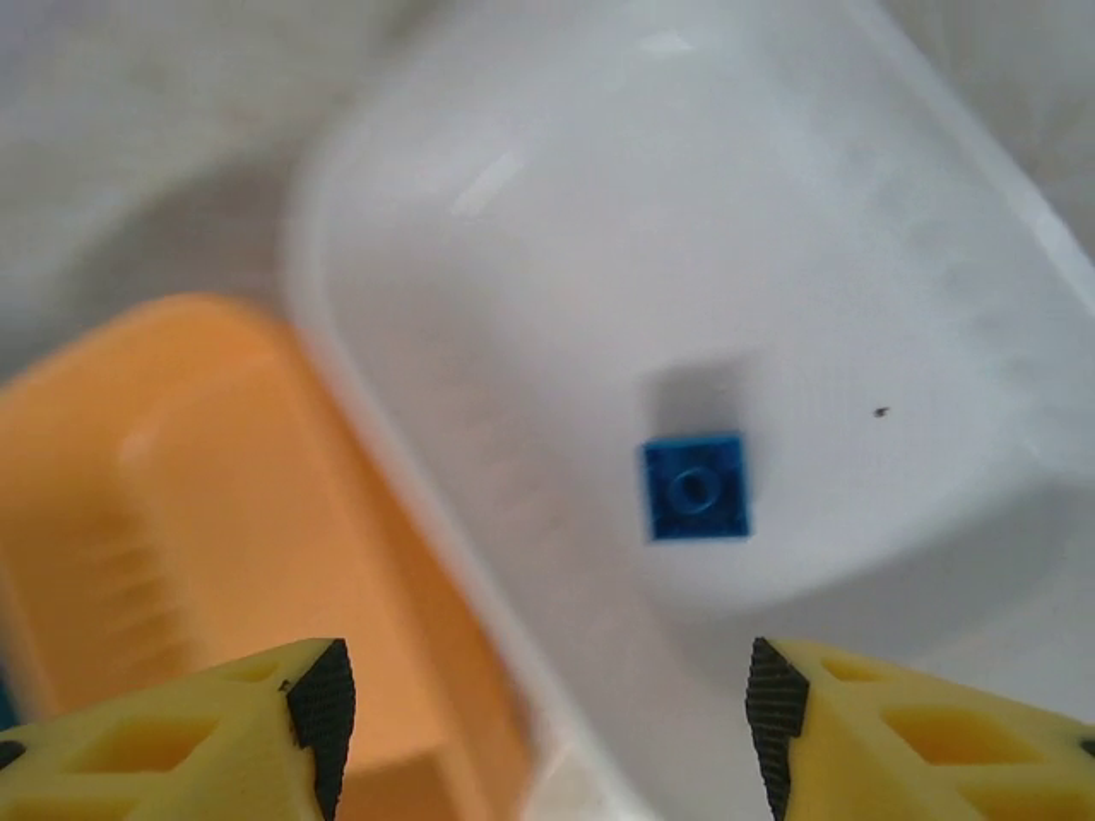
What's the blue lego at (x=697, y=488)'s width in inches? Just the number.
1.2
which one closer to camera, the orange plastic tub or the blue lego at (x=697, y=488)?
blue lego
